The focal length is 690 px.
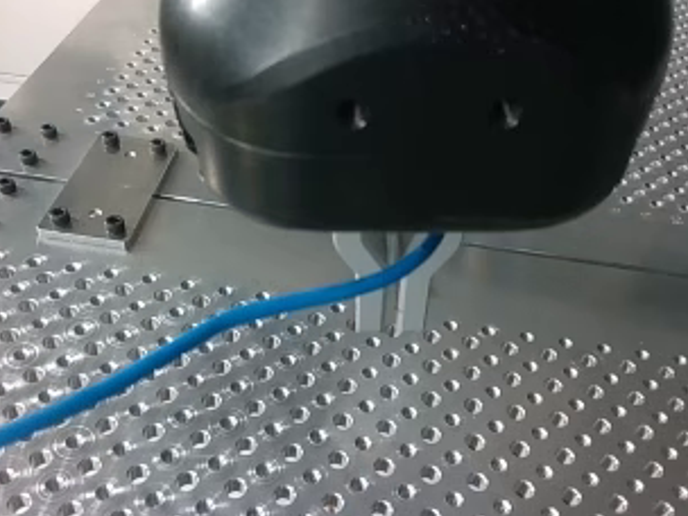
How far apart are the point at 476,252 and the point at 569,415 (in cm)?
11.6

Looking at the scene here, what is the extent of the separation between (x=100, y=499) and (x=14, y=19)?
165.1 centimetres

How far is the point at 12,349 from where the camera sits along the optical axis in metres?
0.316

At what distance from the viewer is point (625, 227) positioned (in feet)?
1.441

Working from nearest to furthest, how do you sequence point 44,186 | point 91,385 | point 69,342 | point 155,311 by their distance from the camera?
point 91,385, point 69,342, point 155,311, point 44,186

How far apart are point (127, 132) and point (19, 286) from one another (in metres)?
0.148

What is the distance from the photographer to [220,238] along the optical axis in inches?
15.32

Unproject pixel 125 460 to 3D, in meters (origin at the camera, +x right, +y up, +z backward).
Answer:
(-0.090, -0.083, -0.281)

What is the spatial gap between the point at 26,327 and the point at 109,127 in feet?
0.586

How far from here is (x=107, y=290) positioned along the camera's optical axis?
1.147 feet

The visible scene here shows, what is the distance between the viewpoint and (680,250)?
42.8cm

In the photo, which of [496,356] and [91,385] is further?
[496,356]

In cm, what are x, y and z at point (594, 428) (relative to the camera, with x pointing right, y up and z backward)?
(11.6, -8.0, -31.9)

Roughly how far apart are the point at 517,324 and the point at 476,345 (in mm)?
28

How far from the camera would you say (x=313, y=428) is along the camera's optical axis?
0.991ft

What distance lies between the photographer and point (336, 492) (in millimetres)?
280

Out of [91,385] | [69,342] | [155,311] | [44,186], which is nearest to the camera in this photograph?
[91,385]

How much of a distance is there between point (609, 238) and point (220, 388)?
0.259 metres

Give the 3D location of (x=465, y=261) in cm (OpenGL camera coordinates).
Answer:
(7.0, -0.2, -39.8)

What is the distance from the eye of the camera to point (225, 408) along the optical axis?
0.998 ft

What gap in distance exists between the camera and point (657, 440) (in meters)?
0.318

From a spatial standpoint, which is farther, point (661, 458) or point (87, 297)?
point (87, 297)

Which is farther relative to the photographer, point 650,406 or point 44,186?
point 44,186
